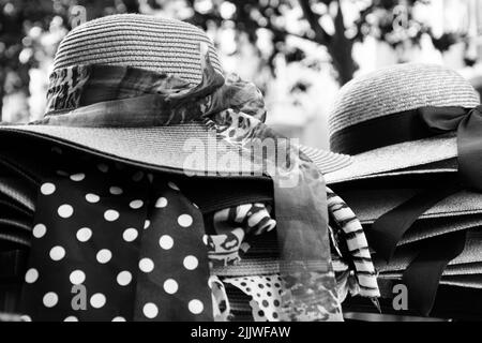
Is the patterned scarf near x=235, y=130 more than 200 centimetres from where the picture was taken? No.
Estimate the distance that separates the patterned scarf near x=235, y=130 and the polka dot scarf near x=116, y=251. (in centimeters) Just about 20.2 centimetres.
Between the hat crown near x=137, y=46 and point x=436, y=162, how far is it? (in centimeters) Around 40.1 centimetres.
the depth at point x=210, y=187? (in centimeters) I'd say 91.8 centimetres.
Please tell me the depth of the polka dot scarf near x=116, y=251 as seen from the camera. (in centimeters) Looks like 86.4 centimetres.
please estimate depth for the hat crown near x=137, y=46
(in centimeters) Approximately 97.7 centimetres.
How far away does point x=436, y=162 sit from the point where this was shot? (in centimeters) It's roughly 113.0 centimetres from the lens.
What's the z-distance of point x=232, y=232 from the camera? (in centimeters) Approximately 90.0 centimetres.
